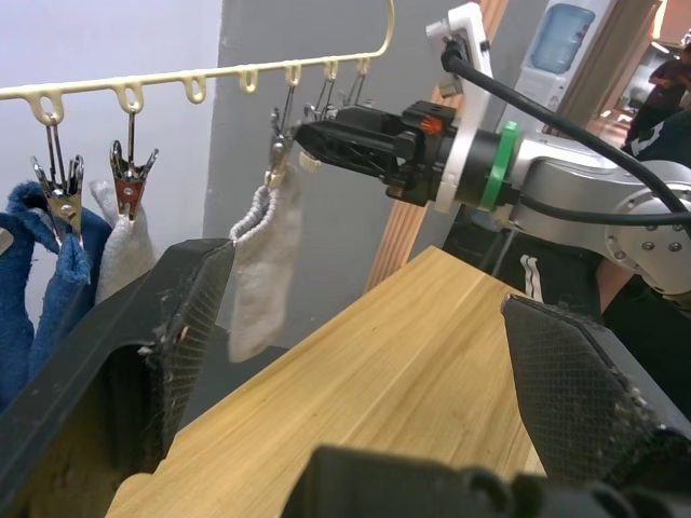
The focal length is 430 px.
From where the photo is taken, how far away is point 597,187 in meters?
0.221

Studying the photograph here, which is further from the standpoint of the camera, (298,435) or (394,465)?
(298,435)

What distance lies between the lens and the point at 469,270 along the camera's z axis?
2.078 feet

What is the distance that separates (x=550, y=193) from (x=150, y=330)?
0.232m

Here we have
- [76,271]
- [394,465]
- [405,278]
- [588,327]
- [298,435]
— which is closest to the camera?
[394,465]

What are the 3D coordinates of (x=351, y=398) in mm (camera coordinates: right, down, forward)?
(10, 137, 414)

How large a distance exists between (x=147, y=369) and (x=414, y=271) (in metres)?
0.579

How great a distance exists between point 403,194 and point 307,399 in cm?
23.7

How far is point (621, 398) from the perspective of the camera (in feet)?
0.215

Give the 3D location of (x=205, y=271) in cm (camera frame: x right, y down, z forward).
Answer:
(-2.5, 0.2, 7.8)

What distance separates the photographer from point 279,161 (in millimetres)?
257

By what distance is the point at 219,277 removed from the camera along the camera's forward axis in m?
0.089

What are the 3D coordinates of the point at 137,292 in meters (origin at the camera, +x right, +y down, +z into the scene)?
(-0.033, 0.006, 0.070)

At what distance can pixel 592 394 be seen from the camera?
0.234 ft

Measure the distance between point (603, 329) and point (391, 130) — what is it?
20.2 cm

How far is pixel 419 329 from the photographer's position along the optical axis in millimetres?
516

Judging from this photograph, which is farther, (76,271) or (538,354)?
(76,271)

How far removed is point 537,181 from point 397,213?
13.65 inches

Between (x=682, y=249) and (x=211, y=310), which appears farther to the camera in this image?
(x=682, y=249)

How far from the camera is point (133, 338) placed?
0.201 feet

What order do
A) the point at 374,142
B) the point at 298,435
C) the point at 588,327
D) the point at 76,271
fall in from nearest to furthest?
the point at 588,327 < the point at 76,271 < the point at 374,142 < the point at 298,435

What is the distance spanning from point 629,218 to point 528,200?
0.051m

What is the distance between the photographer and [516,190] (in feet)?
0.811
